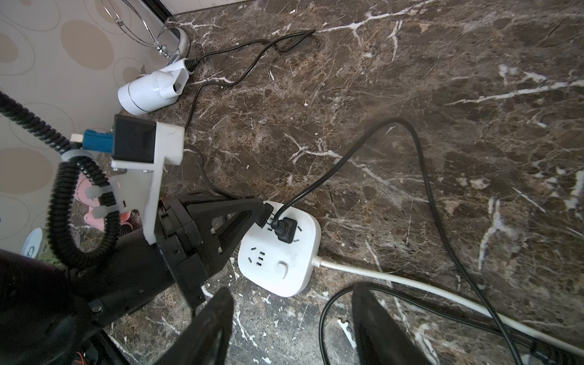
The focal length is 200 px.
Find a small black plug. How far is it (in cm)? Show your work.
Pixel: (284, 227)
Edges: (271, 226), (294, 232)
Apparent size = sqrt((294 - 271)^2 + (232 - 226)^2) = 24 px
Physical size ≈ 2.9 cm
Distance = focal length * physical size / apparent size = 200 * 2.9 / 24 = 24.2 cm
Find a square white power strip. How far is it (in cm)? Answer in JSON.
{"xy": [274, 262], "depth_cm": 24.9}
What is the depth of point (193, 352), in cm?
6.2
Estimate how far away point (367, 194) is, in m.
0.261
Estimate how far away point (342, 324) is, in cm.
23.0
